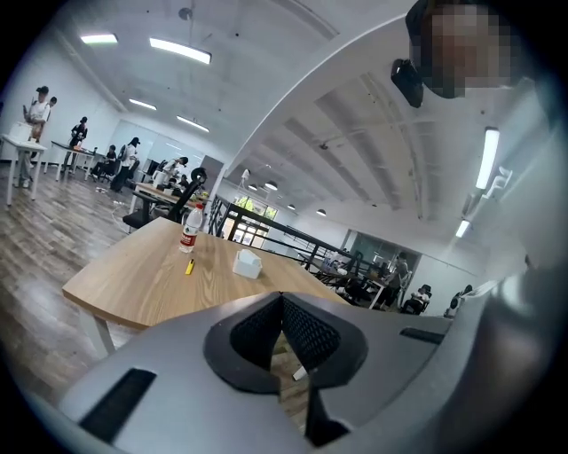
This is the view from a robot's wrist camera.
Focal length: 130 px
Is the separation between the point at 375,187 and the camera under 2.4 m?
No.
Could you check which is nearer to the camera, the point at 254,259 or the point at 227,164? Answer in a sentence.
In the depth comparison of the point at 254,259 and the point at 227,164, the closer one is the point at 254,259.
From the camera's point of view, how much farther is the point at 386,185 than the point at 167,281 in m? Round it. Answer in a sentence.
The depth of the point at 386,185 exceeds that of the point at 167,281 by 3.4 m.
Find the distance between the point at 245,117 and the camera. Answer in m. Round it. Answer in a sentence.
The depth of the point at 245,117 is 3.2 m.
Give me the direct distance from the point at 167,281 to the point at 245,117. Answer in m. Round it. Answer in a sentence.
The distance separating the point at 167,281 and the point at 245,117 is roughly 4.6 m.
Estimate depth: the point at 280,249. Answer in m. Round it. Answer in a sentence.
The range from the camera to the point at 280,249 is 4.0 m.
